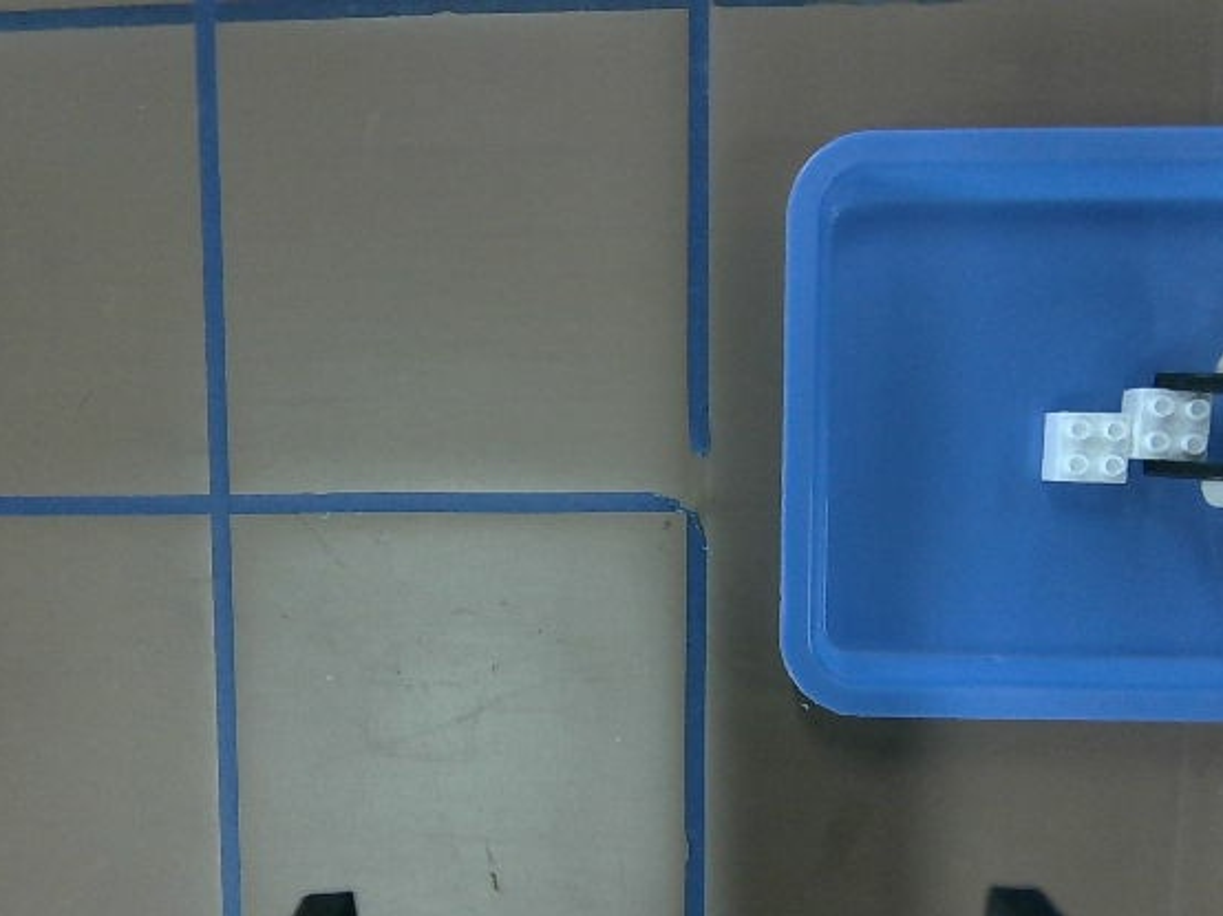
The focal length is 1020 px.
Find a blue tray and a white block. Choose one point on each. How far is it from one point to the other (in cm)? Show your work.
Blue tray: pixel (996, 277), depth ≈ 48.9 cm
White block: pixel (1085, 442), depth ≈ 47.3 cm
Offset in the image plane ≈ 8.8 cm
Depth offset = 48.9 − 47.3 = 1.6 cm
Distance = √(offset in the image plane² + depth offset²) = √(8.8² + 1.6²) = 8.9 cm
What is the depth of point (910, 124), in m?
0.49
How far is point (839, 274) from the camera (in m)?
0.49
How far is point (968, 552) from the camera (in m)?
0.50
